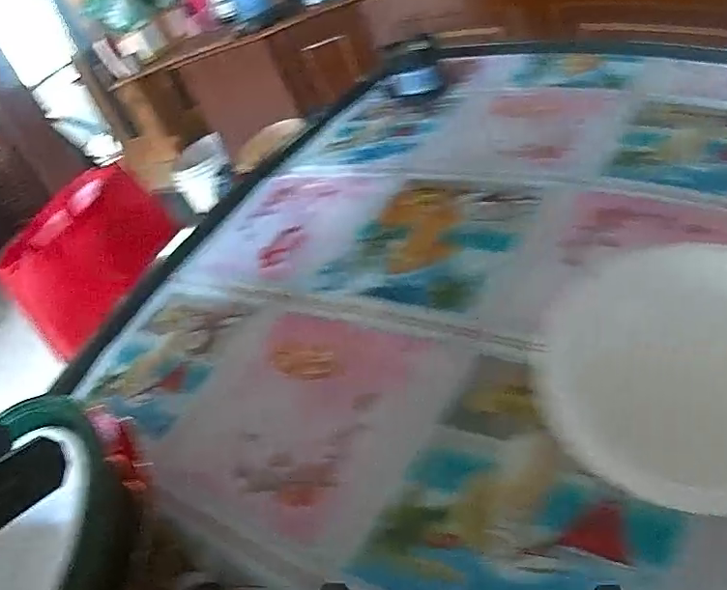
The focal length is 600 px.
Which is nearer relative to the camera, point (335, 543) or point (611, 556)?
point (611, 556)

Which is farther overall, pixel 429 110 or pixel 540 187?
pixel 429 110

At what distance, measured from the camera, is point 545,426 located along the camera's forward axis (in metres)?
0.25

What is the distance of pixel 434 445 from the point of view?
262 mm

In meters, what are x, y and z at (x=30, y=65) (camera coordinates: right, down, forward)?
(-2.185, -1.616, 3.257)

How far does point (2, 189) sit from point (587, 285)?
14.601ft

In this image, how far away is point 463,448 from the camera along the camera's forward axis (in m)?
0.26

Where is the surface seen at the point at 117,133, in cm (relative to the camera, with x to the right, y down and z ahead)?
(-101.8, -70.7, 226.6)

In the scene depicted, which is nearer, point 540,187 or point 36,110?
point 540,187

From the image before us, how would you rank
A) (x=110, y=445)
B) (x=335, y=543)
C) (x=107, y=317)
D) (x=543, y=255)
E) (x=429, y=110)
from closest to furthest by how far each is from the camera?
(x=335, y=543) < (x=110, y=445) < (x=543, y=255) < (x=107, y=317) < (x=429, y=110)

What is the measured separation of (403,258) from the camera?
1.243 ft

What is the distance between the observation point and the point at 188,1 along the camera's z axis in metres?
1.83

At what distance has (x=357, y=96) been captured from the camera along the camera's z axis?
2.130ft

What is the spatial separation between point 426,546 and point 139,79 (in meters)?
2.13

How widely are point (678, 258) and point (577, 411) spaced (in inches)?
3.54

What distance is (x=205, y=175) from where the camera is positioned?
1938 millimetres

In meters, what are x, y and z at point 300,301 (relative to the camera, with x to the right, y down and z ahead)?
(-0.041, 0.004, 0.387)

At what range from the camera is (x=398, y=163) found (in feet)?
1.59

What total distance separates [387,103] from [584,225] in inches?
12.68

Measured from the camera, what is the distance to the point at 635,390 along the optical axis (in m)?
0.22

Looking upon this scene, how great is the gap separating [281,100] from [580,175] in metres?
1.31

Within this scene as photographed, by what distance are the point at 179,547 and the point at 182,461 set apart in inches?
2.25

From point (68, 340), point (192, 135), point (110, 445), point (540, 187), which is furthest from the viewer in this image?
point (192, 135)
